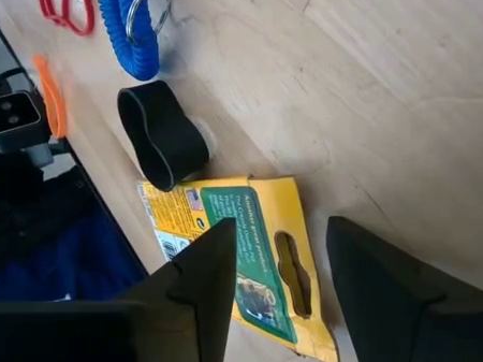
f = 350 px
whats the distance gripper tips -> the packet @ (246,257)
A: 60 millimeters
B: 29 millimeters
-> B
